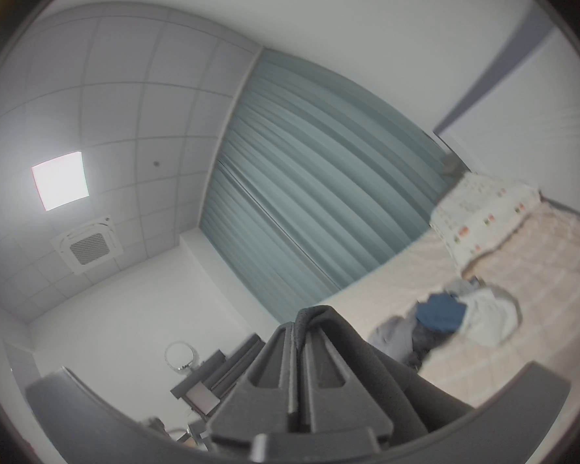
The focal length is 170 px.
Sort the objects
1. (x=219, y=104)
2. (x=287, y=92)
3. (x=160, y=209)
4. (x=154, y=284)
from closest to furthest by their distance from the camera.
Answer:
(x=287, y=92) → (x=219, y=104) → (x=160, y=209) → (x=154, y=284)

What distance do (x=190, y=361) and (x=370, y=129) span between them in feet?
12.648

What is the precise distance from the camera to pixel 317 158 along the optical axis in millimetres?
1577

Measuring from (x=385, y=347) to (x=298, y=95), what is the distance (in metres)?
2.030

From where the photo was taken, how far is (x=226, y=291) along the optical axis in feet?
9.376

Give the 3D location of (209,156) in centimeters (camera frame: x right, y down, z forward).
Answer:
(-122.0, -114.2, 229.8)

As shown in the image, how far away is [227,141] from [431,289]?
8.715 ft

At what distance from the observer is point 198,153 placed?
2101 mm

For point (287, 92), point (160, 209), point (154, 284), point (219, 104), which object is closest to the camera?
point (287, 92)

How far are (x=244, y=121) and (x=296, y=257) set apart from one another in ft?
6.137

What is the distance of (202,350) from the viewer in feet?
7.530

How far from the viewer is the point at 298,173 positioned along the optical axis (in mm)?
1740

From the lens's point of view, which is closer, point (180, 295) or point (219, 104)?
point (219, 104)

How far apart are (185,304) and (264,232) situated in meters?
2.064

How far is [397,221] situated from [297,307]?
1887 mm

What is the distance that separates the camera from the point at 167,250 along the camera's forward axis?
10.103 ft

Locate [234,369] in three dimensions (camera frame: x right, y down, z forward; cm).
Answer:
(-86.0, 209.1, 205.5)

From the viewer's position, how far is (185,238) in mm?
3090

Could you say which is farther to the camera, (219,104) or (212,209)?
(212,209)

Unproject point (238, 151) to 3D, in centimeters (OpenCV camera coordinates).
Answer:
(-68.6, -107.9, 209.4)

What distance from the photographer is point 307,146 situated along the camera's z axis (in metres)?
1.589

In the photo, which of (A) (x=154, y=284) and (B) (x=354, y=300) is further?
(A) (x=154, y=284)

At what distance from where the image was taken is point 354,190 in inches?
58.69
